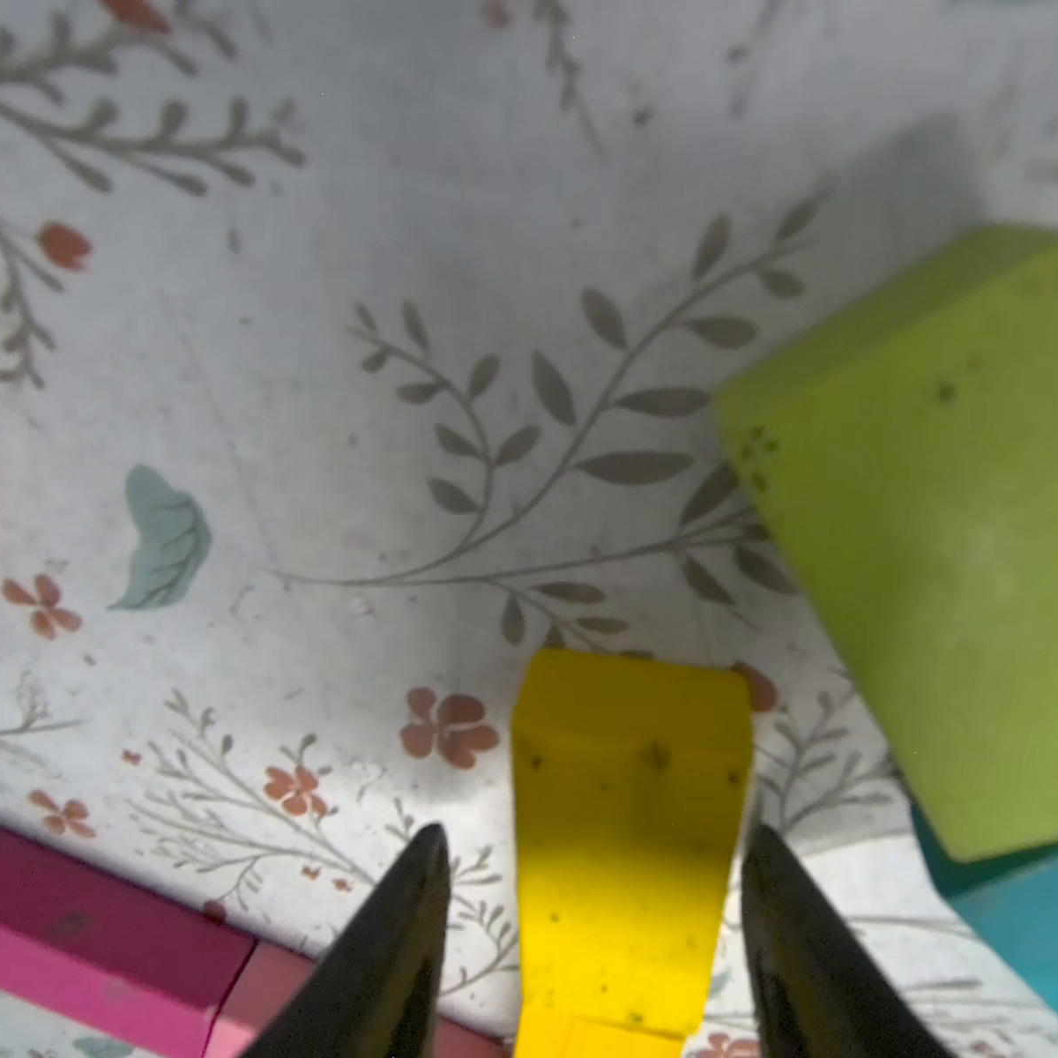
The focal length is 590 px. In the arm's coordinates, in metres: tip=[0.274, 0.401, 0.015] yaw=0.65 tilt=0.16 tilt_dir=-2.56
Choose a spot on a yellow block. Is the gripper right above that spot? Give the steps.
Yellow block: at (631, 804)
Where the gripper would land: (606, 856)
Gap right in the picture: about 0.005 m
Gap up in the picture: about 0.025 m
Picture right, in the arm's axes = (cos(yaw), sin(yaw)) = (cos(0.65), sin(0.65)) = (0.796, 0.605)
Picture up, in the arm's axes = (-sin(yaw), cos(yaw)) = (-0.605, 0.796)
Move = gap right * picture right + gap up * picture up = 0.005 * (0.796, 0.605) + 0.025 * (-0.605, 0.796) = (-0.011, 0.023) m
New position = tip + move = (0.274, 0.401) + (-0.011, 0.023) = (0.263, 0.424) m
Length of the move = sqrt((-0.011)^2 + 0.023^2) = 0.025 m
Lined up (within 0.02 m)? 0.025 >= 0.02, so no
